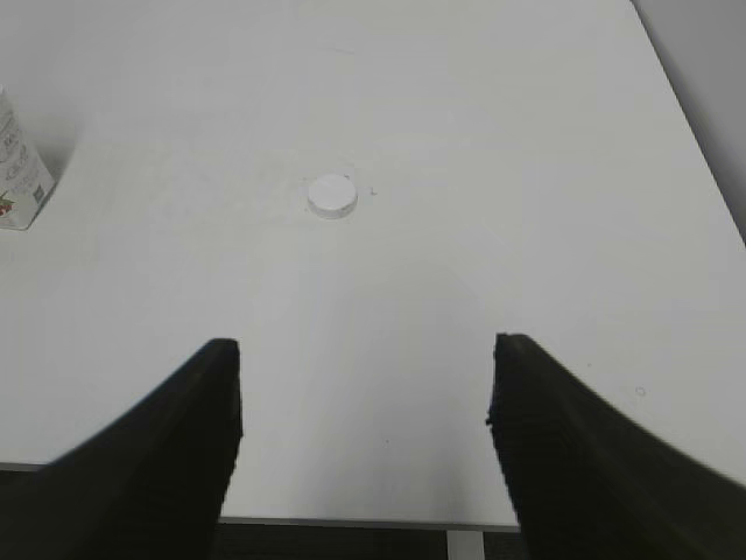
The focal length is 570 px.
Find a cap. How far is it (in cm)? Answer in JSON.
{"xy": [333, 194], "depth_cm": 46.1}
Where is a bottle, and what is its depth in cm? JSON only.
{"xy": [20, 169], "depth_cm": 40.6}
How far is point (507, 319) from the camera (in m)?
0.399
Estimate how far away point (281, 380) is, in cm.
36.5
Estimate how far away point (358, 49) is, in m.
0.583
